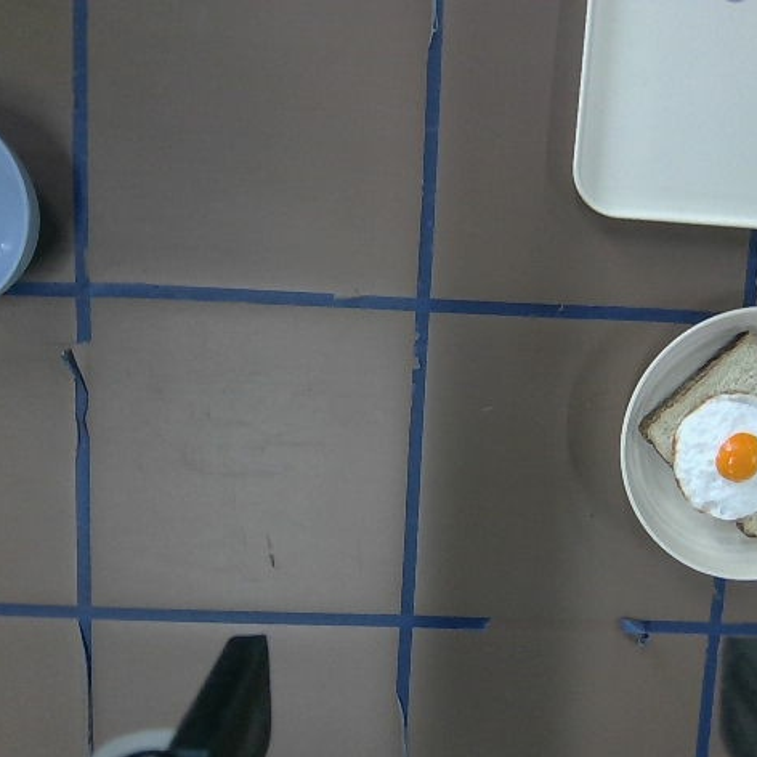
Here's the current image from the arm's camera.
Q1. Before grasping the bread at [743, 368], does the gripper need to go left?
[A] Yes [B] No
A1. [B]

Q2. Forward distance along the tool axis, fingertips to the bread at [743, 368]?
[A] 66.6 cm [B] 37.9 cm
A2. [B]

